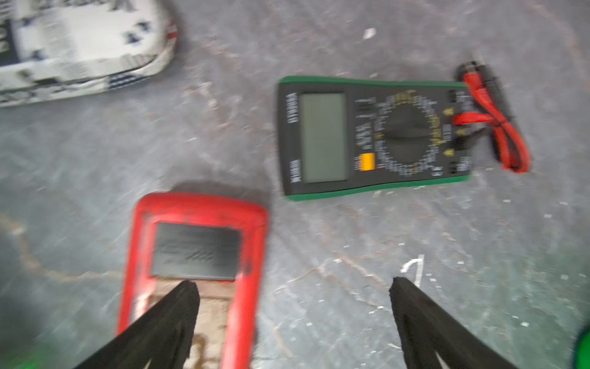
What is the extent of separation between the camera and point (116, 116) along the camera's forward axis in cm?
15.6

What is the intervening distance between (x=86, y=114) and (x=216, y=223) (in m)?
0.13

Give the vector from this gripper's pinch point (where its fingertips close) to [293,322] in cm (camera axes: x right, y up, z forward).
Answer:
(-0.1, -7.2, 9.0)

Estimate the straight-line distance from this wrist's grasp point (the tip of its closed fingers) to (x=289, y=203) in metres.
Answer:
0.09

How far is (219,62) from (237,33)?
0.089 ft

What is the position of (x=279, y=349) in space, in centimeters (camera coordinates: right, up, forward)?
(-1.4, -14.5, 18.5)

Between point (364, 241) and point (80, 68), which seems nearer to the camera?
point (80, 68)

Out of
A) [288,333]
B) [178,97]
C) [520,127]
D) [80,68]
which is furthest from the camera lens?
[520,127]

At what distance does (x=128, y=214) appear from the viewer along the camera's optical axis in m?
0.16

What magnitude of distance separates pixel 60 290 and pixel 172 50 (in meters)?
0.19

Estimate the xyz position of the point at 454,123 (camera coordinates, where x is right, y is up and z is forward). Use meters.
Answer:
(0.135, 0.041, 0.173)

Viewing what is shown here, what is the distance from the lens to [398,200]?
0.20 m

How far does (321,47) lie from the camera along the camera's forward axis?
180 mm

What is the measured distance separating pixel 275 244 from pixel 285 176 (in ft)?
0.21

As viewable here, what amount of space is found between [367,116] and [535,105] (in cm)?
21.0

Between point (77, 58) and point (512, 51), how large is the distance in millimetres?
368

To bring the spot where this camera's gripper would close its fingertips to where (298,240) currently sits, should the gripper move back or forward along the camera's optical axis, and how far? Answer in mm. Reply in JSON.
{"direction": "forward", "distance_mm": 88}

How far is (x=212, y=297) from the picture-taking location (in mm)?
138

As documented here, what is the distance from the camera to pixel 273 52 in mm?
173

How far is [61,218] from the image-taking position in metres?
0.15

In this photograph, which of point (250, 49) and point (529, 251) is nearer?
point (250, 49)

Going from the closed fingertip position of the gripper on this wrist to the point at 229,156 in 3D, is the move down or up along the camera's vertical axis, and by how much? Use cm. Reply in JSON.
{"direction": "up", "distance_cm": 6.6}

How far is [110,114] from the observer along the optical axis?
156mm

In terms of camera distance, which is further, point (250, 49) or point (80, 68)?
point (250, 49)

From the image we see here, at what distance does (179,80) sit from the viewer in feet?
0.53

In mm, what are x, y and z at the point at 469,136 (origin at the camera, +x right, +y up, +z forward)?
(146, 31, 172)

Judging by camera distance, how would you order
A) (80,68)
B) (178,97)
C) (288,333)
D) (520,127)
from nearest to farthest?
(80,68)
(178,97)
(288,333)
(520,127)
